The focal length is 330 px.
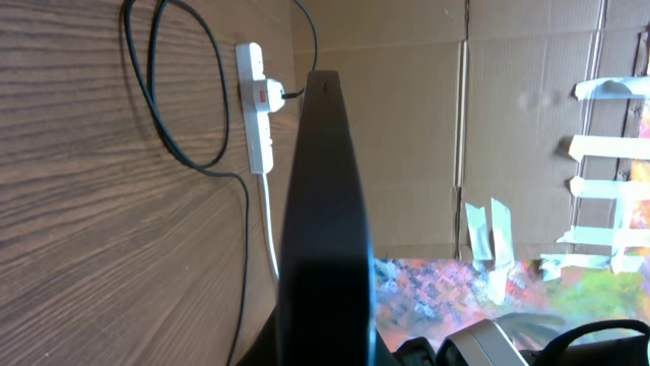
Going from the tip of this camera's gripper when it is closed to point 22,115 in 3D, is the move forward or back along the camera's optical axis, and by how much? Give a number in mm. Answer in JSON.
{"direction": "forward", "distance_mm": 97}

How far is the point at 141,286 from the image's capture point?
28.7 centimetres

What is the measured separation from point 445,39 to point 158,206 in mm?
802

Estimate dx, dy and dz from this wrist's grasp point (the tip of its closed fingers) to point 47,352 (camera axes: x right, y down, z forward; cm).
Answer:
(-17.3, 7.1, 10.8)

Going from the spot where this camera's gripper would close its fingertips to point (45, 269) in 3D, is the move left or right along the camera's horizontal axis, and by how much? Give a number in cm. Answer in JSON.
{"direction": "left", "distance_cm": 17.3}

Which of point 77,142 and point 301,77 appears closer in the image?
point 77,142

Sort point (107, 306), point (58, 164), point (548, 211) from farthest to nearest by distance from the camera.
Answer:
point (548, 211)
point (107, 306)
point (58, 164)

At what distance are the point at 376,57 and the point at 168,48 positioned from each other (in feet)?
2.11

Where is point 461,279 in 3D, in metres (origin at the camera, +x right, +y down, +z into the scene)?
(0.404, 0.284, 0.978)

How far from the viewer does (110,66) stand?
258 millimetres

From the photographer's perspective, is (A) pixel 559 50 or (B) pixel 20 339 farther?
(A) pixel 559 50

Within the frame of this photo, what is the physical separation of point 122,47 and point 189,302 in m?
0.26

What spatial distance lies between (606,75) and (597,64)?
3.6 cm

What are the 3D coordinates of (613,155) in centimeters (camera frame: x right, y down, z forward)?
(74.3, -7.3, 84.1)

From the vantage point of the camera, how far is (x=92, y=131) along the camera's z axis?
0.24 m

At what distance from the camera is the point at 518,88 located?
841mm

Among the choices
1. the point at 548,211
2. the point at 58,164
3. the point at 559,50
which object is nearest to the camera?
the point at 58,164

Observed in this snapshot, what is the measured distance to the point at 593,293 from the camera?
3.057 feet

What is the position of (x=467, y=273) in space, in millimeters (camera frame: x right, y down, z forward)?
(419, 268, 972)

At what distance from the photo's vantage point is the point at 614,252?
896 mm

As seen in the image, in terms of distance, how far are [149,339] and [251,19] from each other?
50.8cm

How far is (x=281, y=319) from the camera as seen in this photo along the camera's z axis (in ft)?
0.20

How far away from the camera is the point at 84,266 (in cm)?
23.0

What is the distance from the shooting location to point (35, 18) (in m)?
0.20

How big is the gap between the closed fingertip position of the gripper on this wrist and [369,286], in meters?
0.04

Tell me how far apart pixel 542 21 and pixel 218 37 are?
2.586 feet
